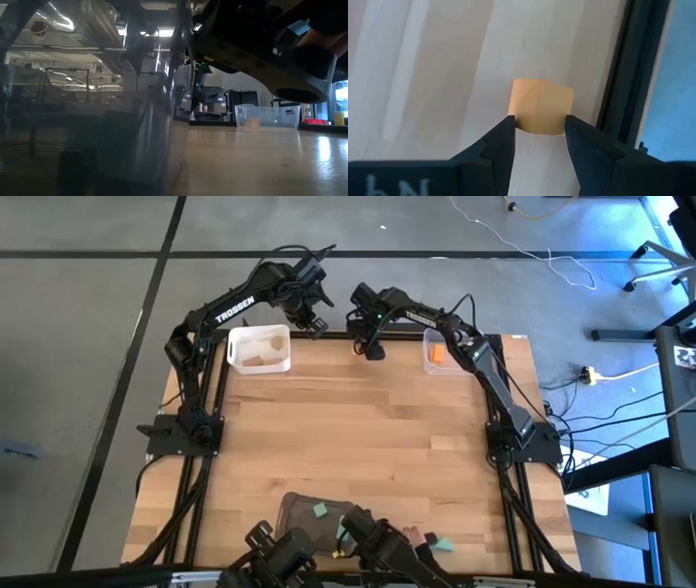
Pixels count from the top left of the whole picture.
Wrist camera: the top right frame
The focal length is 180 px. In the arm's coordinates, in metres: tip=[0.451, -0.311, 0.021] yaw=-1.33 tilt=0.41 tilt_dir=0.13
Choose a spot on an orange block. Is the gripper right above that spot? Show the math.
Orange block: pixel (541, 106)
Going straight down, the gripper lands at: (537, 128)
Error right in the image ≈ 0.000 m
Error up in the image ≈ 0.013 m
Image right, in the arm's axes = (cos(yaw), sin(yaw)) = (cos(-1.33), sin(-1.33)) = (0.238, -0.971)
Image up, in the arm's axes = (-sin(yaw), cos(yaw)) = (0.971, 0.238)
Move = error right * image right + error up * image up = 0.000 * (0.238, -0.971) + 0.013 * (0.971, 0.238) = (0.013, 0.003) m
Goal = tip + move = (0.451, -0.311) + (0.013, 0.003) = (0.464, -0.308) m
Distance to move = sqrt(0.013^2 + 0.003^2) = 0.013 m
Lined up (within 0.02 m)? 0.013 < 0.02, so yes
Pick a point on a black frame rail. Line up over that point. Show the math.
Black frame rail: pixel (625, 71)
Going straight down, the gripper lands at: (537, 128)
Error right in the image ≈ 0.063 m
Error up in the image ≈ 0.038 m
Image right, in the arm's axes = (cos(yaw), sin(yaw)) = (cos(-1.33), sin(-1.33)) = (0.238, -0.971)
Image up, in the arm's axes = (-sin(yaw), cos(yaw)) = (0.971, 0.238)
Move = error right * image right + error up * image up = 0.063 * (0.238, -0.971) + 0.038 * (0.971, 0.238) = (0.052, -0.052) m
Goal = tip + move = (0.451, -0.311) + (0.052, -0.052) = (0.503, -0.363) m
Distance to move = sqrt(0.052^2 + (-0.052)^2) = 0.074 m
Already lined up (within 0.02 m)? 0.074 >= 0.02, so no
